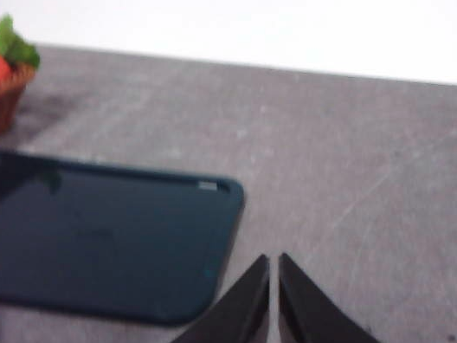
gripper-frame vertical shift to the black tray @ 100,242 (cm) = 8.7 down
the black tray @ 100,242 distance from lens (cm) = 30.0
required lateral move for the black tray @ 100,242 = left
